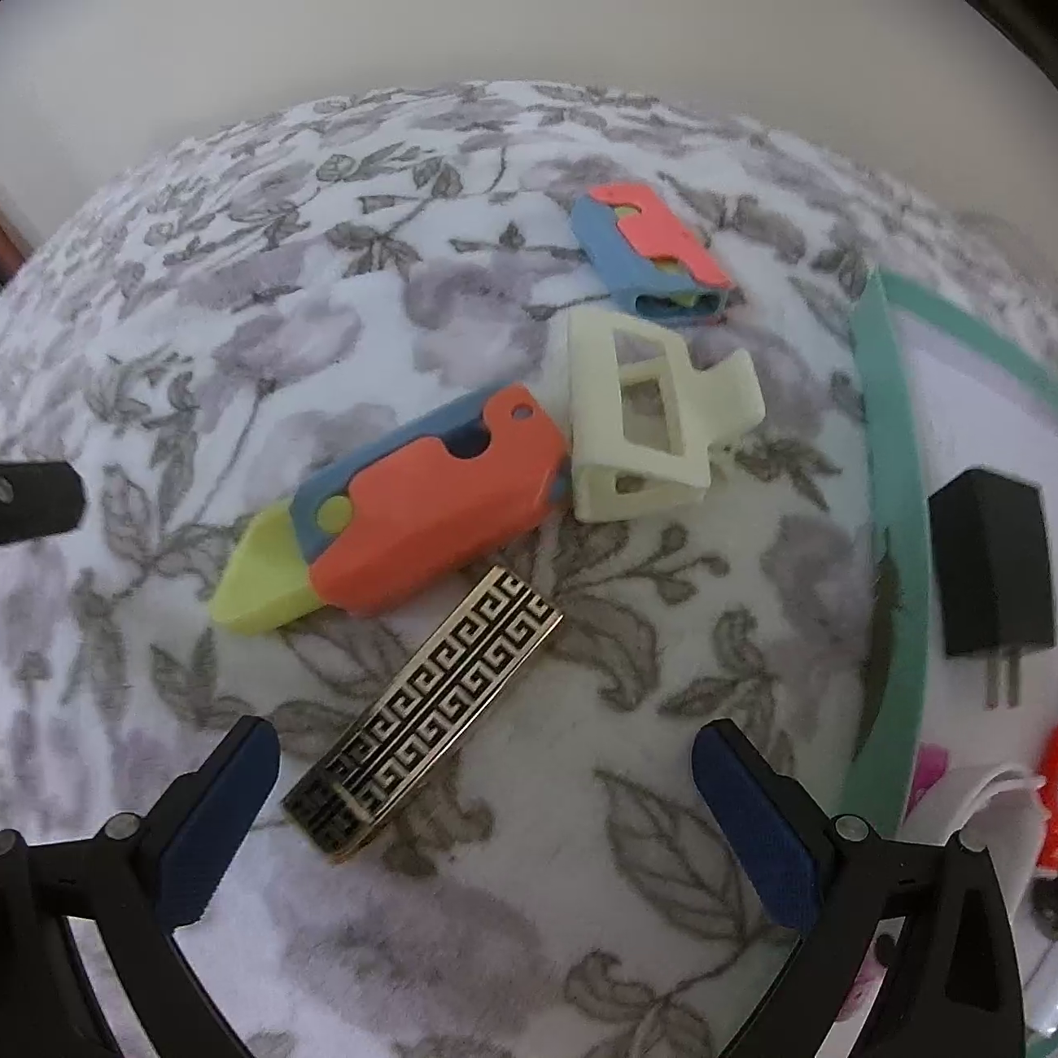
Looking at the cream hair clip at pixel column 644, row 424 and the smaller orange-and-blue toy at pixel column 653, row 245, the one further back is the smaller orange-and-blue toy.
A gripper closing on the patterned gold bar at pixel column 425, row 717 needs an opening of about 1.9cm.
From where the picture was taken, the green tray at pixel column 889, row 456 is about 10.8cm away.
Seen from the camera, the flowered blanket at pixel column 164, row 391 lies at a depth of 17.1cm.
In the real scene, the flowered blanket at pixel column 164, row 391 and the cream hair clip at pixel column 644, row 424 are separated by 18.7cm, point to point.
